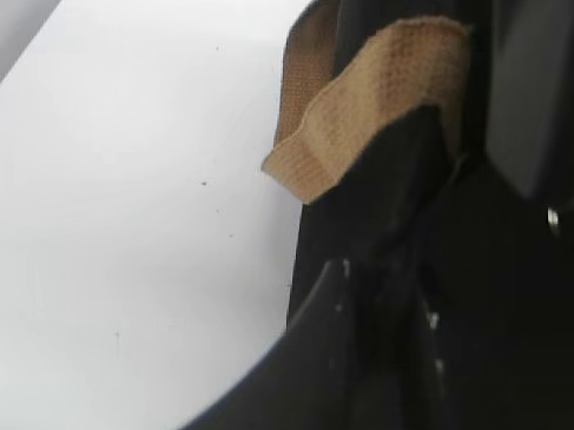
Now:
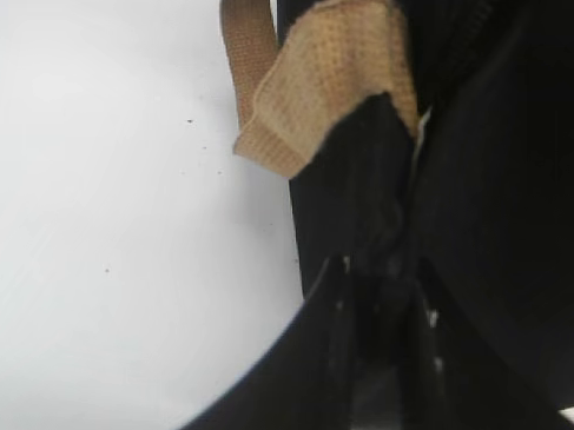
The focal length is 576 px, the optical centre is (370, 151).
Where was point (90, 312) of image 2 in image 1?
[109, 377]
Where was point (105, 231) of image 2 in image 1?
[127, 296]
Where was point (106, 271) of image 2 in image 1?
[126, 336]
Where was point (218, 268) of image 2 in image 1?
[234, 335]
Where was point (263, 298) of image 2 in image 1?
hidden
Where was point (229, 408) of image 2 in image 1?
on the gripper
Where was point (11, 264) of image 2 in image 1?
[36, 327]
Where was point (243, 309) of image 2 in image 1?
hidden
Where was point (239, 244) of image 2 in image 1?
[255, 311]
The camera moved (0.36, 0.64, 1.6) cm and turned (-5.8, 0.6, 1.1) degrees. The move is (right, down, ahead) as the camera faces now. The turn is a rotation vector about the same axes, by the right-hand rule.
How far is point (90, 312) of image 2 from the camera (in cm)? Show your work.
Same point in image 1: (109, 377)
Lens distortion: small
Without the rotation = (109, 377) rotated by (5.8, -0.6, -1.1) degrees = (114, 318)
Shift in x = 114 − 90 = 24 px
Pixels from centre = 114 − 370 = -256 px
Depth = (focal length × move right − pixels from centre × move ahead) ÷ shift = (576 × 0.36 − (-256) × 1.6) ÷ 24 = (207.36 − (-409.6)) ÷ 24 = 616.96 ÷ 24 = 25.7 cm
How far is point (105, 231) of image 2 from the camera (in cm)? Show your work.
Same point in image 1: (127, 296)
Lens distortion: small
Without the rotation = (127, 296) rotated by (5.8, -0.6, -1.1) degrees = (127, 240)
Shift in x = 127 − 105 = 22 px
Pixels from centre = 127 − 370 = -243 px
Depth = (focal length × move right − pixels from centre × move ahead) ÷ shift = (576 × 0.36 − (-243) × 1.6) ÷ 22 = (207.36 − (-388.8)) ÷ 22 = 596.16 ÷ 22 = 27.1 cm
